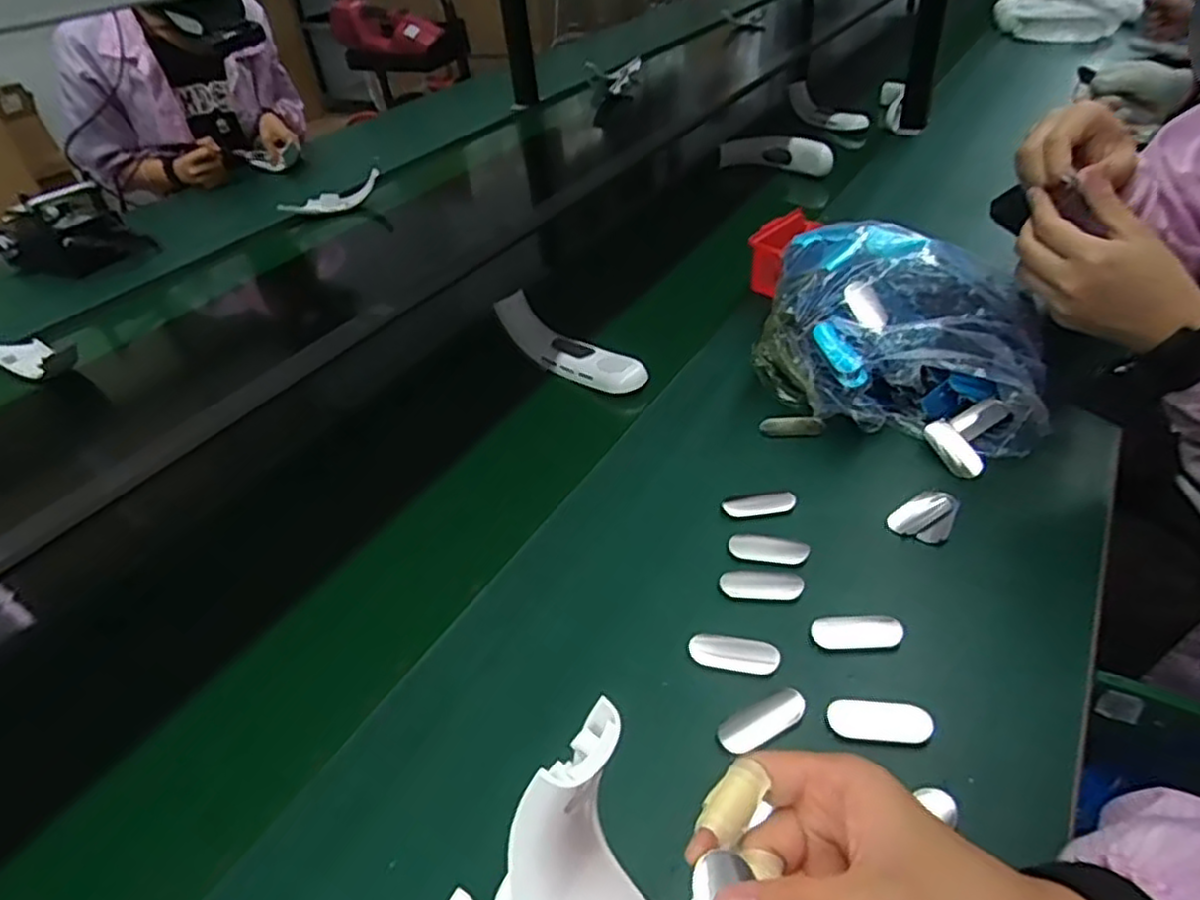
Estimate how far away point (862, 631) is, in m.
0.47
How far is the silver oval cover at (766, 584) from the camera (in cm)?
51.2
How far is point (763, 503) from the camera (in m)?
0.57
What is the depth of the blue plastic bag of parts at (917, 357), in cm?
66.8
